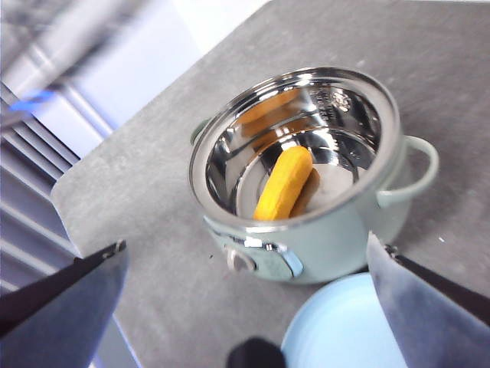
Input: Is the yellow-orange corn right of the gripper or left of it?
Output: Right
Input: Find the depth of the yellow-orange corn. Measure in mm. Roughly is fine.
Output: 411 mm
